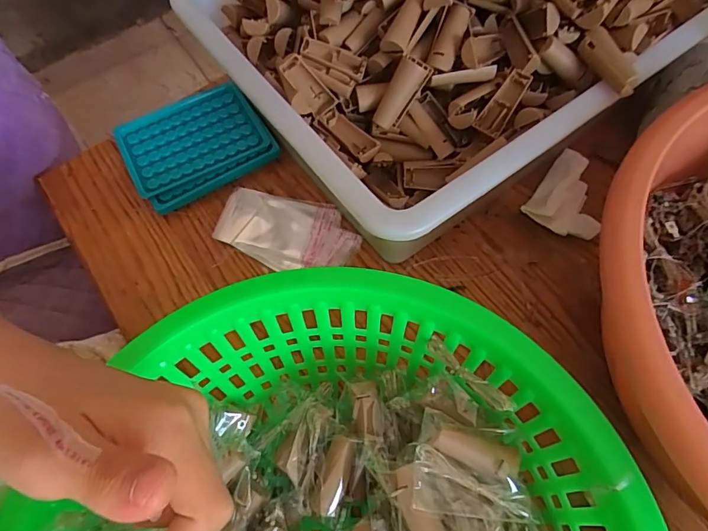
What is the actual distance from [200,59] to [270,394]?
1146 mm

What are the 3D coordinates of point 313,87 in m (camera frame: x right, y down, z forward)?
(-0.030, -0.131, 0.339)

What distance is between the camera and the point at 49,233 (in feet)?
1.726

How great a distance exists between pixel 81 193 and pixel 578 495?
0.487 meters

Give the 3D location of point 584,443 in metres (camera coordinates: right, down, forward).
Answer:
(0.121, 0.094, 0.240)

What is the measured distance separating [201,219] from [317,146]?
172 millimetres

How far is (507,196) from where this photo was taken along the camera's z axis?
428 mm

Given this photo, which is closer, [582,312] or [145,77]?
[582,312]

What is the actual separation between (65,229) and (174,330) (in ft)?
0.816

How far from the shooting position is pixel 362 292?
0.919ft

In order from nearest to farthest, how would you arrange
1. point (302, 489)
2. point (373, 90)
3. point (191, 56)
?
point (302, 489) < point (373, 90) < point (191, 56)

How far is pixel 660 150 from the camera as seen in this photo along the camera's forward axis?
0.889 ft

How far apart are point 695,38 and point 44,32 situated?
1.653 m

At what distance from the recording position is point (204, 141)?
0.453m

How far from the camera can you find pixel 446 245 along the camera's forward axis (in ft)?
1.355

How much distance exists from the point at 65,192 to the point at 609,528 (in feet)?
1.701

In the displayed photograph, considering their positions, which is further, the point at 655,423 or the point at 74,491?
the point at 655,423

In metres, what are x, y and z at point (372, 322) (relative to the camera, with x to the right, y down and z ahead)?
(0.012, 0.038, 0.301)

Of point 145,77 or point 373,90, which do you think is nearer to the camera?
point 373,90

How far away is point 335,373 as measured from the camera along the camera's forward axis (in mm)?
351

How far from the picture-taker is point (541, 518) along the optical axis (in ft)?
0.914

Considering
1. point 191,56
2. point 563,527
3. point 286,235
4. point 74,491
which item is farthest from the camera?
point 191,56

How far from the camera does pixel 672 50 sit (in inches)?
13.34
